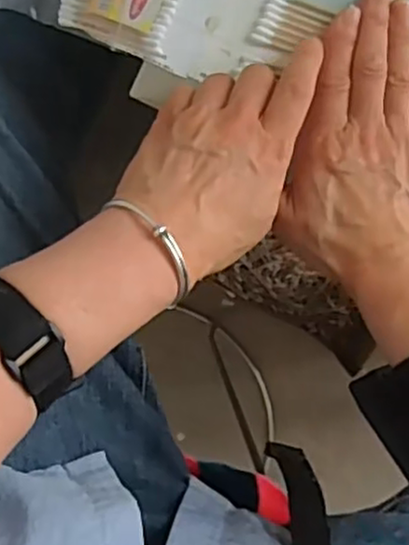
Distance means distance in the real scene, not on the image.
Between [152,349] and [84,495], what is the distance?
0.534 metres

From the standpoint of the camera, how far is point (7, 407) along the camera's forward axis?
0.965ft

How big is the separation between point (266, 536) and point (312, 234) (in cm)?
17.2

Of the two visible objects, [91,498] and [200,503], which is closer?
[91,498]

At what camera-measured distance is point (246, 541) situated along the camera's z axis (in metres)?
0.396

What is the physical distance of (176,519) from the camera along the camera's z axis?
0.406 meters

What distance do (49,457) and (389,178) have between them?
9.86 inches

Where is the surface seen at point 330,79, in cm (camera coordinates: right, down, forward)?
(7.2, -11.1, 39.9)

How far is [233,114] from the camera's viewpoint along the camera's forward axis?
36.7 centimetres

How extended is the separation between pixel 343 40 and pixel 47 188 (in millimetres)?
210

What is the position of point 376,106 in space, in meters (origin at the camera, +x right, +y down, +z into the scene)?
(0.099, -0.095, 0.402)

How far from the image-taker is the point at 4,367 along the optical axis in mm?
290

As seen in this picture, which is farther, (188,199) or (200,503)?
(200,503)

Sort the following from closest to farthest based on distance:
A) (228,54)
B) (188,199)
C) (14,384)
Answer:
1. (14,384)
2. (188,199)
3. (228,54)

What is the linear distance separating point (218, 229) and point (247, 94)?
0.255 ft

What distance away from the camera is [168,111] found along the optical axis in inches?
14.98

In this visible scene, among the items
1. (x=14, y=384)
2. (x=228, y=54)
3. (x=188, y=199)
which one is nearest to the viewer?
(x=14, y=384)

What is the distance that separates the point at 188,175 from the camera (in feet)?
1.168

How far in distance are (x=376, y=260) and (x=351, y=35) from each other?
13.0 centimetres

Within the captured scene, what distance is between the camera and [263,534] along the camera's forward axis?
0.413 meters

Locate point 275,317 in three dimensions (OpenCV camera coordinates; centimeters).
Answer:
(8.7, 5.5, 89.3)

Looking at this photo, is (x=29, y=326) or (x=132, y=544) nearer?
(x=29, y=326)

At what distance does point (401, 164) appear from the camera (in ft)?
1.319
